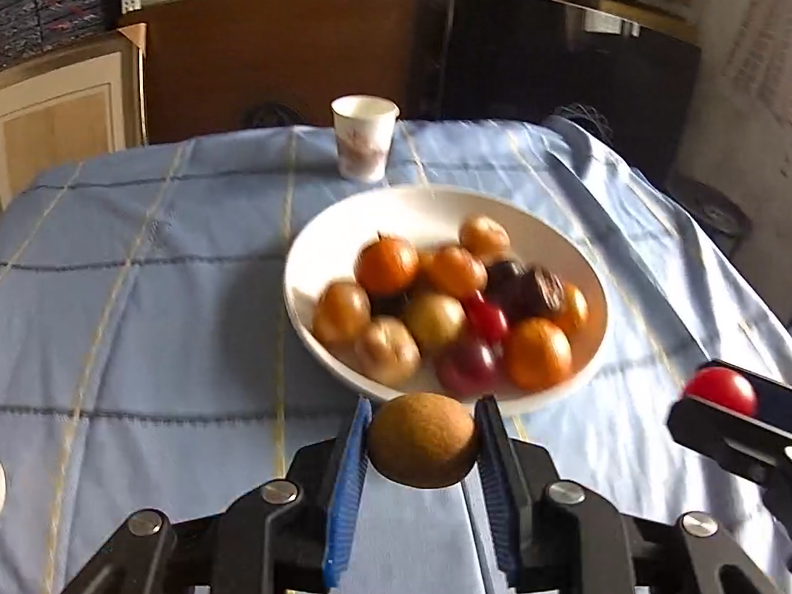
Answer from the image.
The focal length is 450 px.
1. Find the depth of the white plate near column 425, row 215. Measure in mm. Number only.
430
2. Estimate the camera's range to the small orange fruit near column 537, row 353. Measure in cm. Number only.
28.0
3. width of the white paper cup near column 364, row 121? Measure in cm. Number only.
6.2
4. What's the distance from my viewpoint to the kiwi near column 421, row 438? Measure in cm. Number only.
10.9
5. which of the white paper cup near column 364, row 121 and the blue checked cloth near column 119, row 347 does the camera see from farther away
white paper cup
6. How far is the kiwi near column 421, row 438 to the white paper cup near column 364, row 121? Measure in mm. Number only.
406
